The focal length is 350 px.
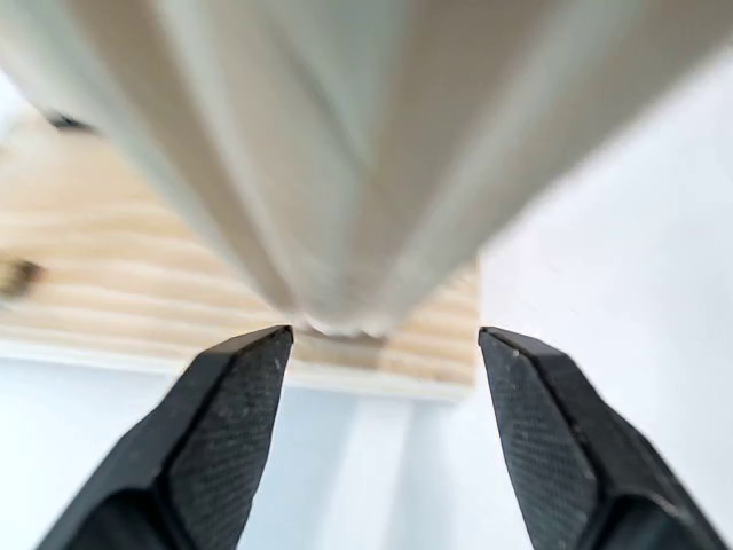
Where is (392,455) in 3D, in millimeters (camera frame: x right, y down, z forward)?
(6, 57, 130)

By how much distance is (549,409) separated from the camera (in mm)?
64

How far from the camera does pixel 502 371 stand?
0.085 metres

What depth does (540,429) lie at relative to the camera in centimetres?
6.7

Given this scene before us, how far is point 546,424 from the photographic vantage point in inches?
2.54

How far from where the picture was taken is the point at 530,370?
0.071 metres

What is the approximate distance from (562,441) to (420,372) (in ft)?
0.232

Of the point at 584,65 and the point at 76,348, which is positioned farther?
the point at 76,348

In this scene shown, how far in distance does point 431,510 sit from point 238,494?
3.09 inches

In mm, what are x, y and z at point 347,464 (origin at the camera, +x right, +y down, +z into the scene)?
(-11, 60, 128)

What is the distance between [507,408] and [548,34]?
7.1cm

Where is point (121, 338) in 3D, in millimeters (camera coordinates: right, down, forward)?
(-88, 13, 120)

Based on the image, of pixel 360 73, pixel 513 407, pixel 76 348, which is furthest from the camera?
pixel 76 348

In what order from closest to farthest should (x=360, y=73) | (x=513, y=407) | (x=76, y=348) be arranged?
(x=360, y=73) → (x=513, y=407) → (x=76, y=348)

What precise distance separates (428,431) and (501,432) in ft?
0.161

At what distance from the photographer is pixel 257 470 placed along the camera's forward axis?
3.09 inches

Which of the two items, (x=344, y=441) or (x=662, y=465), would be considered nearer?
(x=662, y=465)

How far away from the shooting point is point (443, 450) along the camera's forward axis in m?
0.130

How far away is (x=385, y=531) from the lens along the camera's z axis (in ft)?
0.395

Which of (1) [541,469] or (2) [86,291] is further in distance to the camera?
(2) [86,291]

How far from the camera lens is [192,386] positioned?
65 millimetres

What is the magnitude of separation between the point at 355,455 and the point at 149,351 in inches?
3.19
